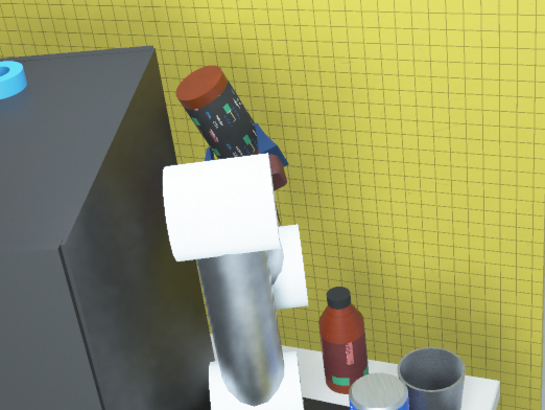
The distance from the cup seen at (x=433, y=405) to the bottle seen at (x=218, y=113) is 0.45 m.
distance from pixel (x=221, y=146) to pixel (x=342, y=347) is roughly 0.30 m
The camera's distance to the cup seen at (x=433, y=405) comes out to 1.12 m.
